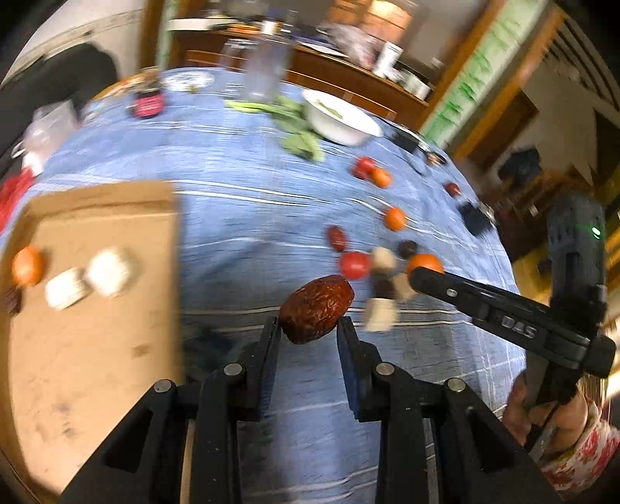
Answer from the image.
The breadth of the wrinkled red date at (310, 312) is about 3 cm.
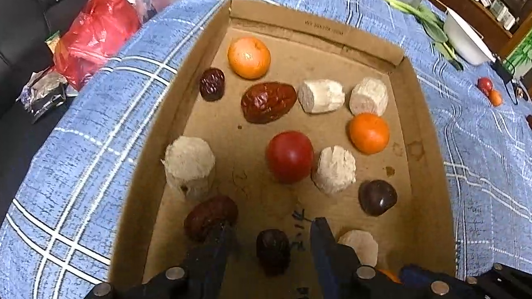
The breadth of the red tomato at (288, 153) is about 3 cm.
